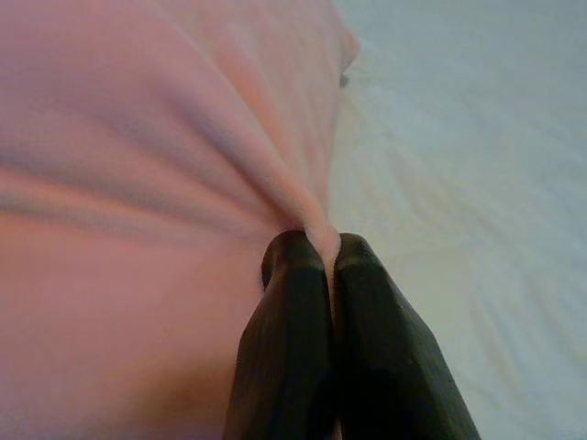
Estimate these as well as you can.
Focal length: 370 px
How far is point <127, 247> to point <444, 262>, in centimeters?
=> 19.8 cm
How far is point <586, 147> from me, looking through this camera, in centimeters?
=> 34.9 cm
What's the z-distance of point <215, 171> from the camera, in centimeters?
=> 9.8 cm
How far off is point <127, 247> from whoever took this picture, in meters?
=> 0.093 m
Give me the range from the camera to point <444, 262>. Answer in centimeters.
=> 23.4 cm
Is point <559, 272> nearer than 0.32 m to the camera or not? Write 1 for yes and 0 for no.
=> 1
